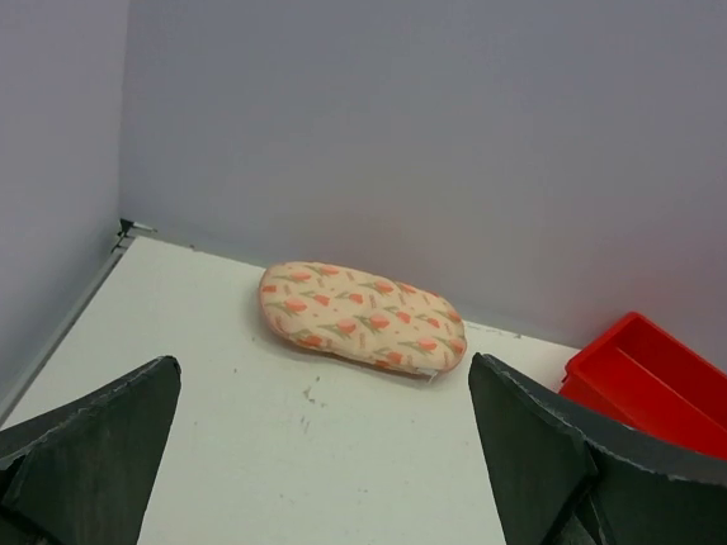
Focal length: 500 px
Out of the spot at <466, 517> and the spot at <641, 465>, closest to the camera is the spot at <641, 465>.
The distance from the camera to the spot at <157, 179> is 759 mm.
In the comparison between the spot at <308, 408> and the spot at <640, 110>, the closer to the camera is the spot at <308, 408>.
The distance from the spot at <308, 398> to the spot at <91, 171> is 413 mm.
